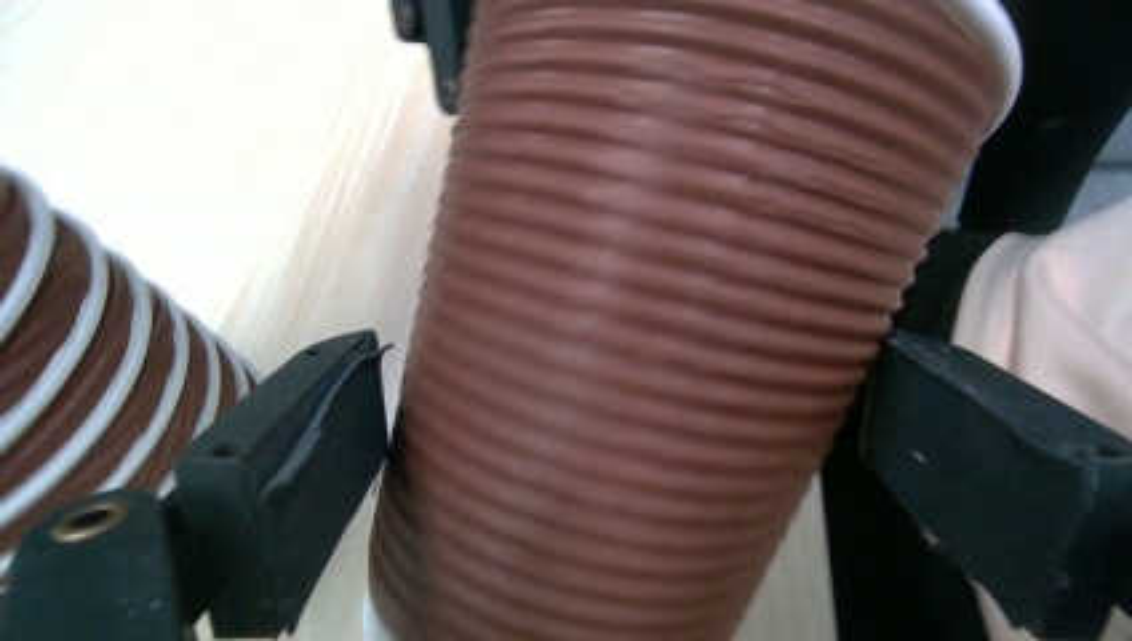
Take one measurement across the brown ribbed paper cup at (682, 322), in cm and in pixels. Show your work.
Actual size ≈ 6.7 cm
Endpoints: (429, 273), (869, 359)
Size in the image = √((869 - 429)² + (359 - 273)²) = 448 px
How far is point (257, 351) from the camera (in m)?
0.229
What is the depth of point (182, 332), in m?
0.162
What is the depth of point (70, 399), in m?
0.123
